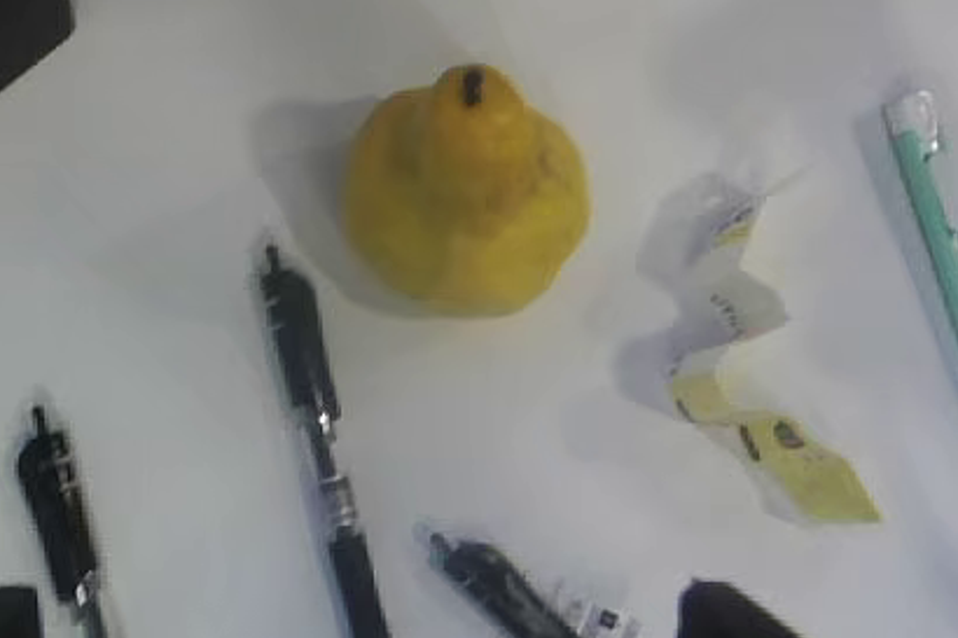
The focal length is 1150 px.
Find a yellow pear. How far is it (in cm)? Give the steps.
Location: (468, 209)
Endpoints: (372, 113), (555, 280)
Span in pixels = sqrt((555 - 372)^2 + (280 - 113)^2) = 248 px
Actual span: about 7.3 cm
Depth = focal length * actual span / span in pixels = 1150 * 7.3 / 248 = 33.9 cm
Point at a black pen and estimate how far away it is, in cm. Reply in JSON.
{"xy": [47, 470], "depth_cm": 34.1}
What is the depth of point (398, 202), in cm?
32.4
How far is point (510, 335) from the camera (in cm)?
37.7
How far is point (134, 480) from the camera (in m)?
0.353
